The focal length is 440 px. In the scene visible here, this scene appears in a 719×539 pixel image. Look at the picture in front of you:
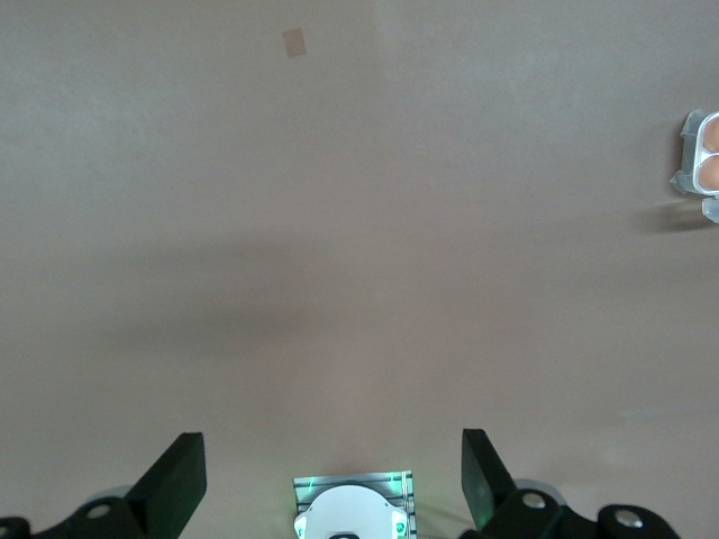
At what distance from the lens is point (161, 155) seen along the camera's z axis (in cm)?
56.3

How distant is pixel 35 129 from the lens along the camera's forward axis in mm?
556

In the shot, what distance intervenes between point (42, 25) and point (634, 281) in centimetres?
83.0

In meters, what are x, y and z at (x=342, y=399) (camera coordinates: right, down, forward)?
(-0.032, 0.191, 0.666)

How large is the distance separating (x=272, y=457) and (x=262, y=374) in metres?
0.15

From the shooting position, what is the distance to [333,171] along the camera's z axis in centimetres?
56.7

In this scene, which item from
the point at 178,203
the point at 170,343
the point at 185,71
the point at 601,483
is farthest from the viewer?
the point at 601,483

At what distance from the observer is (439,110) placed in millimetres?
544

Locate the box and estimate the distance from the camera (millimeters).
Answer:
(702, 157), 531 millimeters

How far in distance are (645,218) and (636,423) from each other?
0.33 metres

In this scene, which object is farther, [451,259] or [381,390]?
[381,390]

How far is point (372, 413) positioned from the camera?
0.67 m

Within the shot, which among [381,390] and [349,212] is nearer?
[349,212]

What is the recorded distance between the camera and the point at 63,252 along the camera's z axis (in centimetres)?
60.3

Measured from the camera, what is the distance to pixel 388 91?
0.54 metres

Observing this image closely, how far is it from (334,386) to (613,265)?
436 millimetres

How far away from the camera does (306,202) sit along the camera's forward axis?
1.901 ft

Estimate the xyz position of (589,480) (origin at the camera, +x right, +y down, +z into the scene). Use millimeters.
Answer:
(369, 336, 704)
